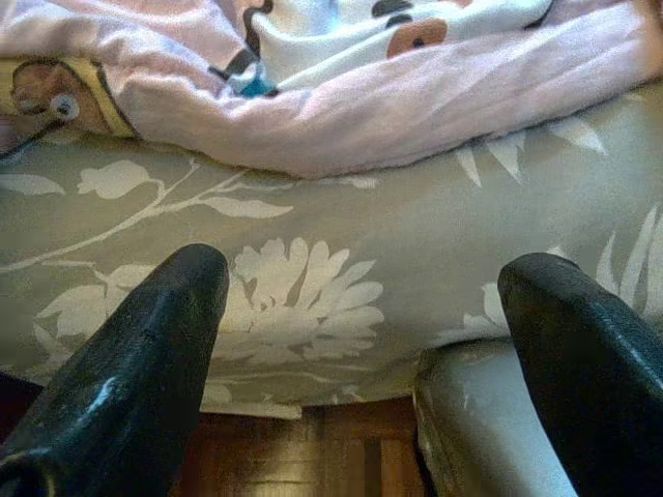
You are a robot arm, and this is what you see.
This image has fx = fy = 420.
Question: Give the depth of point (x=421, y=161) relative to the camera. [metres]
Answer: 0.214m

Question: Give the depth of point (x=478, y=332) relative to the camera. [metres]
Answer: 0.224m

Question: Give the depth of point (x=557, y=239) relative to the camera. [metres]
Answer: 0.208m

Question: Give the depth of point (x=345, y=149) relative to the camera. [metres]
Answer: 0.203m

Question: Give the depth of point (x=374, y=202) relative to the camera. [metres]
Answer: 0.215m

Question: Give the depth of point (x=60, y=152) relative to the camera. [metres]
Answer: 0.235m

